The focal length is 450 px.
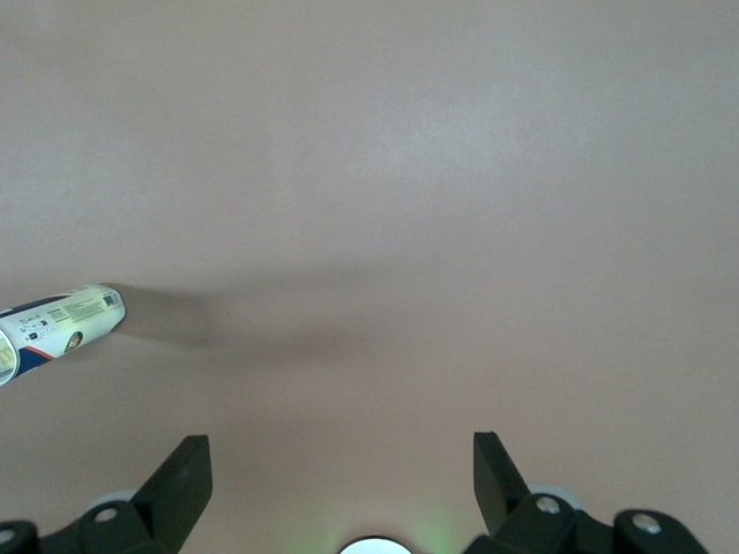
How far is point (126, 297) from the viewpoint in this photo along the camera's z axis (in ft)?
2.128

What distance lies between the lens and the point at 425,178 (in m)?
0.610

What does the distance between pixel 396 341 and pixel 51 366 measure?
52.3 centimetres

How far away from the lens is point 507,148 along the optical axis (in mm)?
601

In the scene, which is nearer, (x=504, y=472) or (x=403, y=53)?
(x=504, y=472)

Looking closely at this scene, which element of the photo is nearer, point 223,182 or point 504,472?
point 504,472

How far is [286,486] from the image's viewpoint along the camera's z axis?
0.699 meters

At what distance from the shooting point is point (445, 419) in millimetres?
674

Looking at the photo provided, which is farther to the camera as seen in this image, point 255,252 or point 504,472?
point 255,252

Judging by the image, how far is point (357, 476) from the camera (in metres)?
0.694

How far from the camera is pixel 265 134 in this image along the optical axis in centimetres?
60.4

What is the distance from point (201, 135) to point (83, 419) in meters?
0.473

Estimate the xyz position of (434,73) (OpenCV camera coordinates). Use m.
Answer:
(0.082, -0.271, 0.585)

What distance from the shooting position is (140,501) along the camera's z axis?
11.3 cm

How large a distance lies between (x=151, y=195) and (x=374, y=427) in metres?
0.467

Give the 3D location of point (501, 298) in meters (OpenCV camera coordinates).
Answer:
(0.185, 0.028, 0.638)

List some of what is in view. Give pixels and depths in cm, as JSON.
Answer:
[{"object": "can", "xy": [58, 326], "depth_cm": 51.4}]

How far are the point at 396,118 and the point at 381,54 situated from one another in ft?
0.271
